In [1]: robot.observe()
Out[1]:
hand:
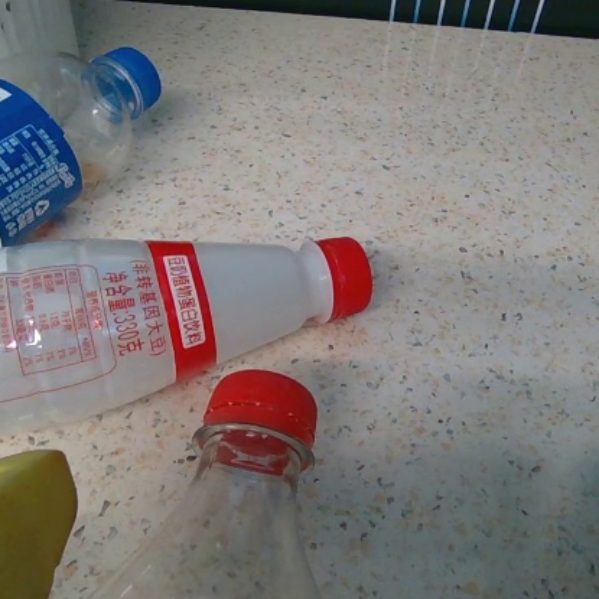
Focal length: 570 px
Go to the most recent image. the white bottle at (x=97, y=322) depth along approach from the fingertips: 66 millimeters
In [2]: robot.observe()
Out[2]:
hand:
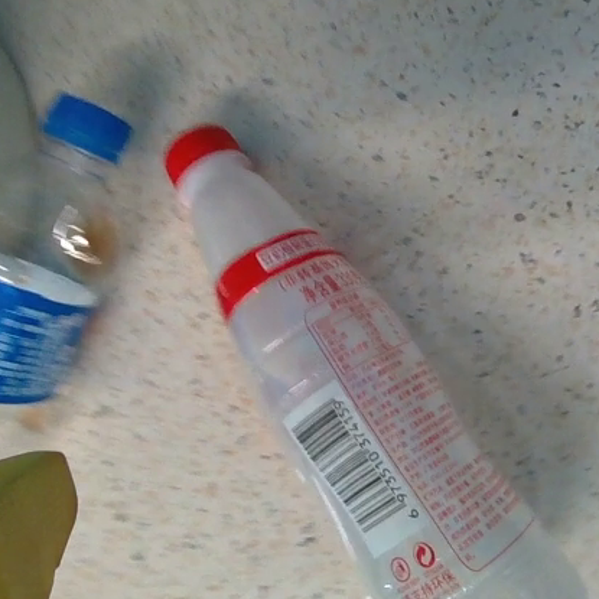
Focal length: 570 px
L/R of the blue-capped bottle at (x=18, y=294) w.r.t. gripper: left
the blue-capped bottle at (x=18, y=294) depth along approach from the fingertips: 104 millimeters
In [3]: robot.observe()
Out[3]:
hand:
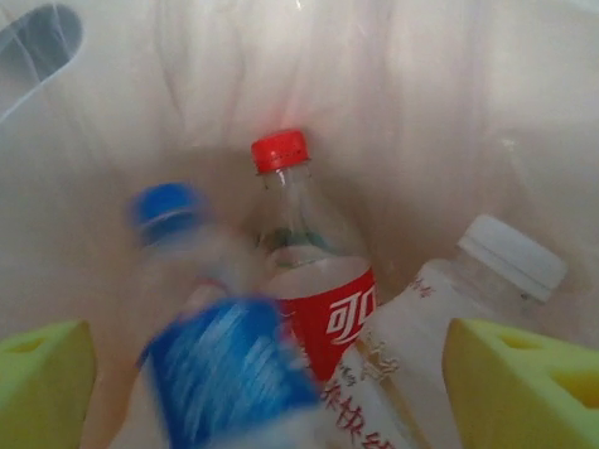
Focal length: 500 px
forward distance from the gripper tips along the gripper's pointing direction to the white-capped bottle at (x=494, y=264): 93 millimeters
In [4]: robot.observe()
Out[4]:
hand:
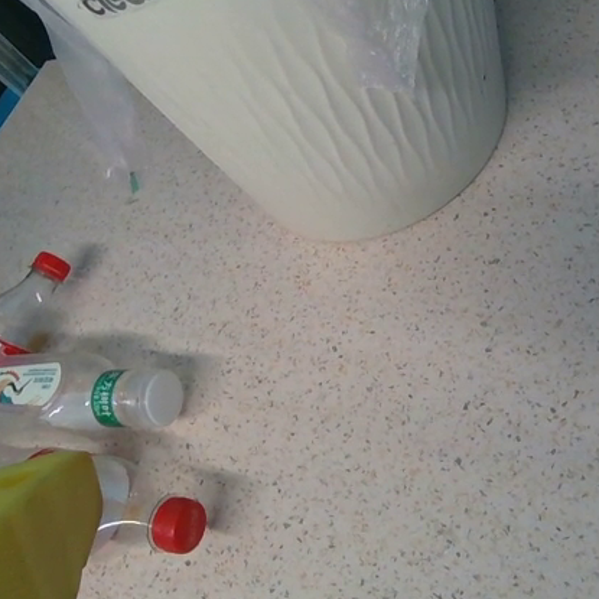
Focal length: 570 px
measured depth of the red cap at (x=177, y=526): 318 millimeters
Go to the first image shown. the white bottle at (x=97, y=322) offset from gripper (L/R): 70 millimeters left
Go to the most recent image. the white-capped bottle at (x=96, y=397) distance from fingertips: 340 millimeters
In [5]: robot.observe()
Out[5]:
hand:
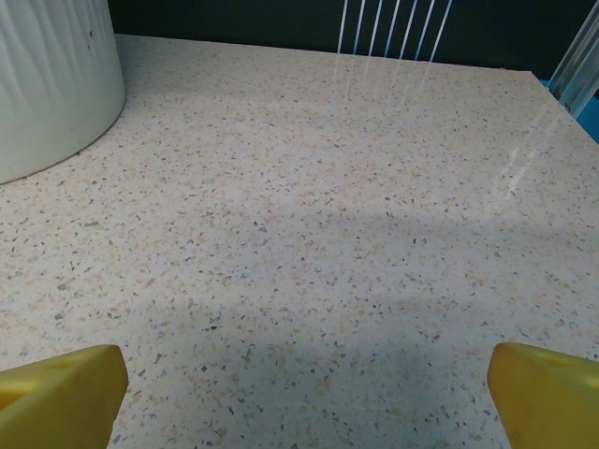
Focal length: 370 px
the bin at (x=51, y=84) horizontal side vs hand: left
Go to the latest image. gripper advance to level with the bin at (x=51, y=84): 157 millimeters
